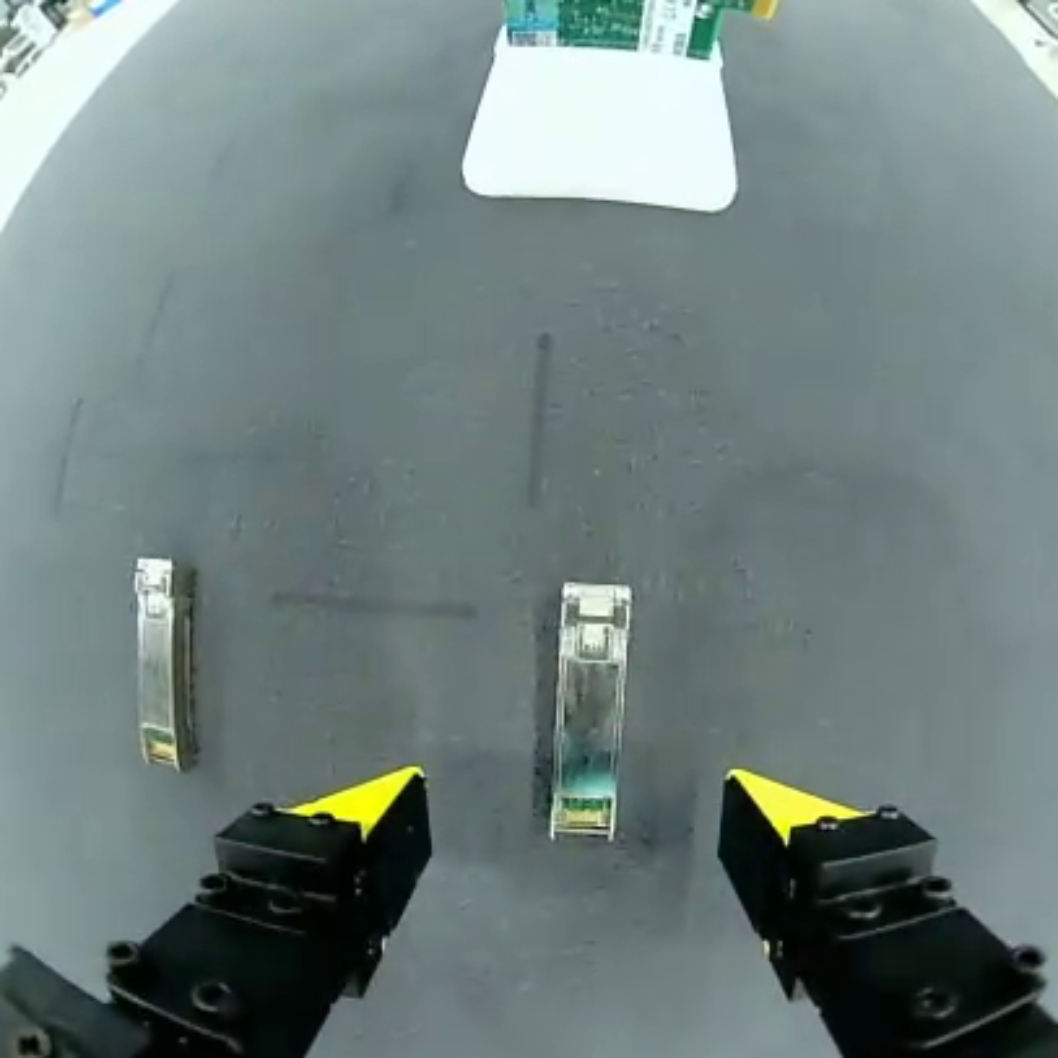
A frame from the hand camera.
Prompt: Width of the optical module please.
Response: 15mm

